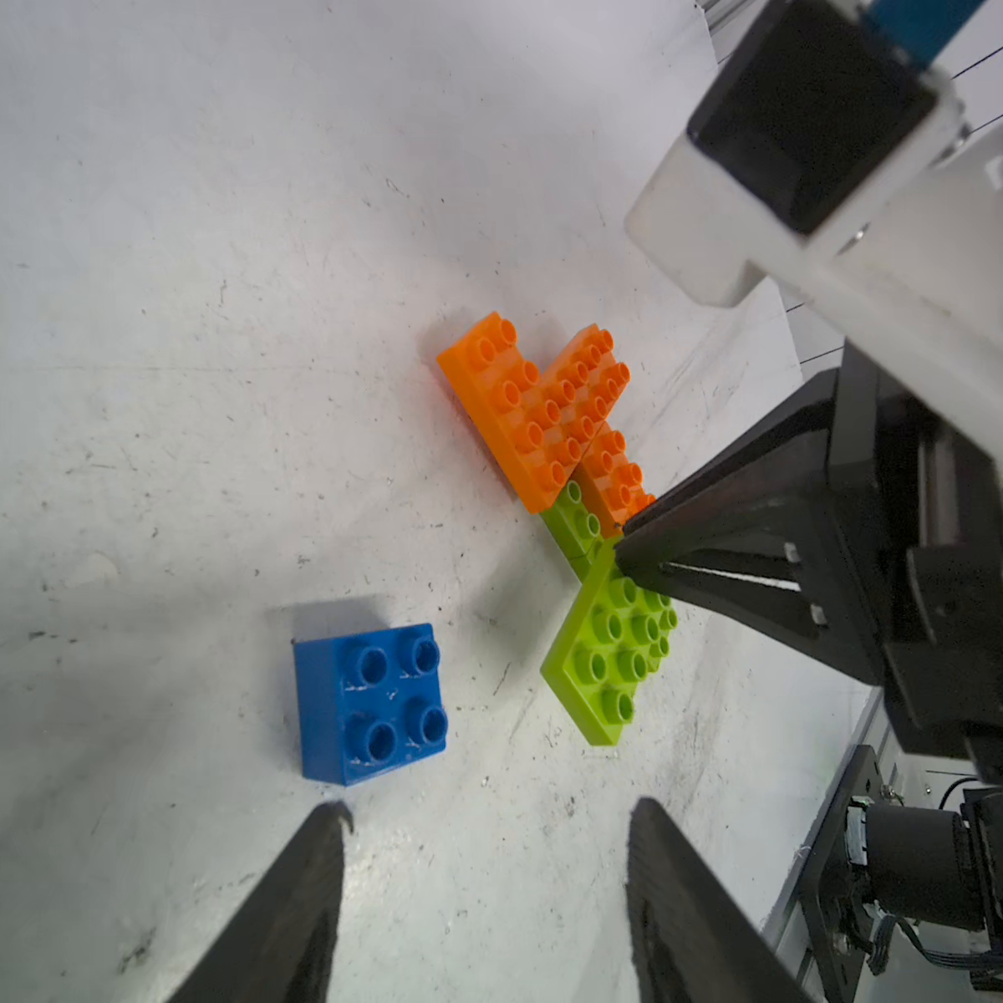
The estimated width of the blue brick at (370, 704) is 3.6 centimetres.
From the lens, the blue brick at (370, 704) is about 13.5 centimetres away.
